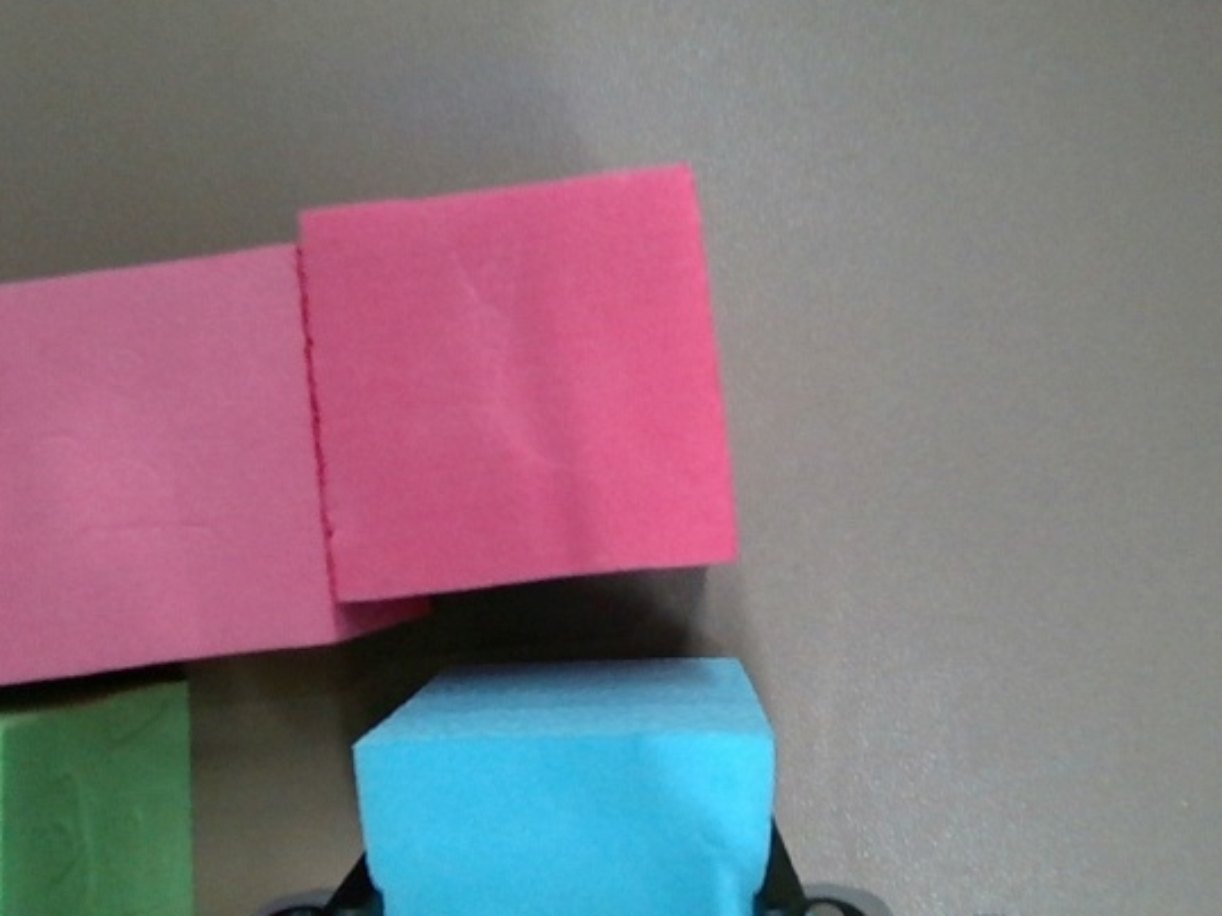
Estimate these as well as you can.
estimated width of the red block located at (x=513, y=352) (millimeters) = 59
